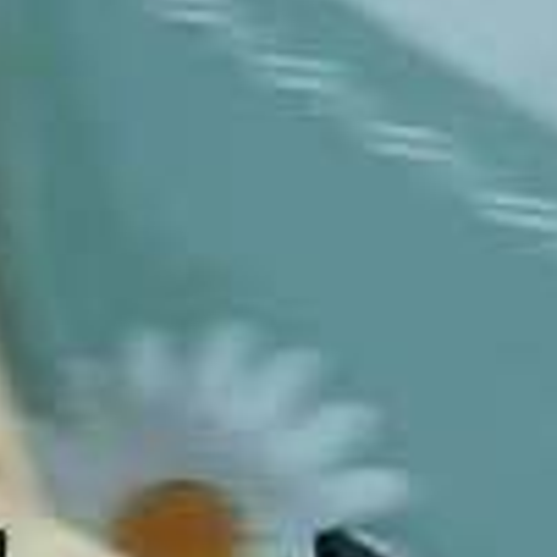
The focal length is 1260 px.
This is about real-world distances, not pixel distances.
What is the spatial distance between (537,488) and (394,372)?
4.6cm

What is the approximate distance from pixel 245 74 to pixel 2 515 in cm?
13.8

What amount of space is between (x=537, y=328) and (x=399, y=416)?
1.64 inches

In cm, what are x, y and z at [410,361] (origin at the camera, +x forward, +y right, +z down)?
(33.0, 3.4, 2.1)

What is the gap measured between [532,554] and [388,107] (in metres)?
0.12

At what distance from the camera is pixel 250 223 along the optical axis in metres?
0.34

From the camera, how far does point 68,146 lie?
347 millimetres

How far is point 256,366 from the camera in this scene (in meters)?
0.34

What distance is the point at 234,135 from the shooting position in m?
0.34

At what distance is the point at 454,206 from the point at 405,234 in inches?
0.56

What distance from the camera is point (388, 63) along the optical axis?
1.064 ft

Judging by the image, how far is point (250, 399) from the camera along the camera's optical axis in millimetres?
341

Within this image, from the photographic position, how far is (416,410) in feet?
1.09

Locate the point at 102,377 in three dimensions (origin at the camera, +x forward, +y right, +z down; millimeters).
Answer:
(349, -49, 28)

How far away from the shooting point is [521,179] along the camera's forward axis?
0.32 meters

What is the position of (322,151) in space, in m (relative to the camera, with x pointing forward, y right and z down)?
(0.331, 0.011, -0.033)

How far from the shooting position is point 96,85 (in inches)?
13.52

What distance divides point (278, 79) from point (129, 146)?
0.04 metres
